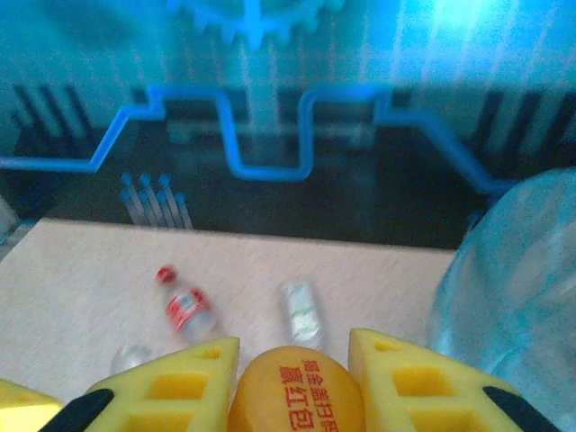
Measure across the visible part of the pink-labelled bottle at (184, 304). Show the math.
True span ≈ 6.0 cm
Opposite edges: (166, 314), (205, 295)
Span in the image = sqrt((205 - 166)^2 + (314 - 295)^2) = 43 px
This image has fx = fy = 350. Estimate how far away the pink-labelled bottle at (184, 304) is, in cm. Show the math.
Distance from the camera = focal length * true span / span in the image = 350 * 6.0 / 43 = 48.8 cm
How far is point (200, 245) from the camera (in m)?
0.667
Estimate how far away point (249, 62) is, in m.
0.448
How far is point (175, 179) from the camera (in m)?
0.608
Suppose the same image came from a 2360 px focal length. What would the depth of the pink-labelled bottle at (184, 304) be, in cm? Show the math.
Distance from the camera = focal length * true span / span in the image = 2360 * 6.0 / 43 = 329.3 cm
